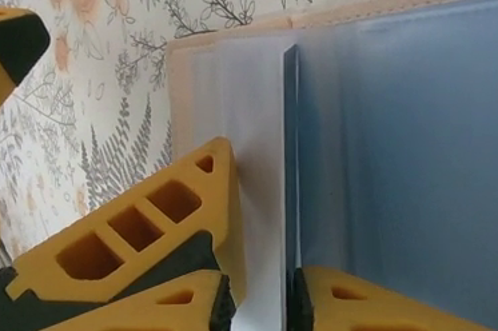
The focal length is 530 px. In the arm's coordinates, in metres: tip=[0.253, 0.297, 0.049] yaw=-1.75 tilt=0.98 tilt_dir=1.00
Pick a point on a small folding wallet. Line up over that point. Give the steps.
Small folding wallet: at (461, 143)
Where the gripper would land: (391, 247)
Error right in the picture ~ 0.016 m
Error up in the picture ~ 0.026 m
Picture right, in the arm's axes = (cos(yaw), sin(yaw)) = (cos(-1.75), sin(-1.75)) = (-0.178, -0.984)
Picture up, in the arm's axes = (-sin(yaw), cos(yaw)) = (0.984, -0.178)
Move = error right * picture right + error up * picture up = 0.016 * (-0.178, -0.984) + 0.026 * (0.984, -0.178) = (0.023, -0.020) m
Goal = tip + move = (0.253, 0.297) + (0.023, -0.020) = (0.276, 0.277) m
Distance to move = sqrt(0.023**2 + (-0.020)**2) = 0.030 m
Lined up to begin with (within 0.02 m)? 0.030 >= 0.02, so no
